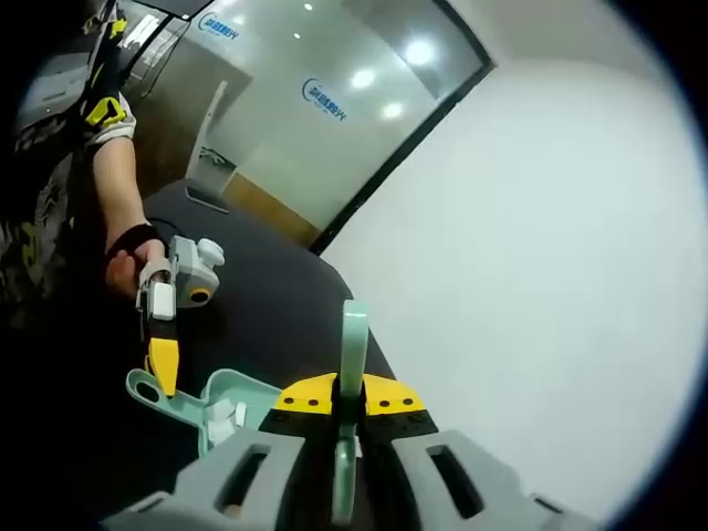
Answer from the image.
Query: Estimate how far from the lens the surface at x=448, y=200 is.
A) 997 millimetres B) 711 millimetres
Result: B
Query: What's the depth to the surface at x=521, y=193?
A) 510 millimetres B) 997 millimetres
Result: A
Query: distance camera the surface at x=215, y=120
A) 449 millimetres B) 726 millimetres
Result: B
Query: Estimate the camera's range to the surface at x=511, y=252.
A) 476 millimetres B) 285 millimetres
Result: A
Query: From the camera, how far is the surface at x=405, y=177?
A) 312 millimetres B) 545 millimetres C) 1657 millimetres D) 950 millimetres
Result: D
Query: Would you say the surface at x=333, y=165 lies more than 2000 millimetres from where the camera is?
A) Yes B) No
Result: B
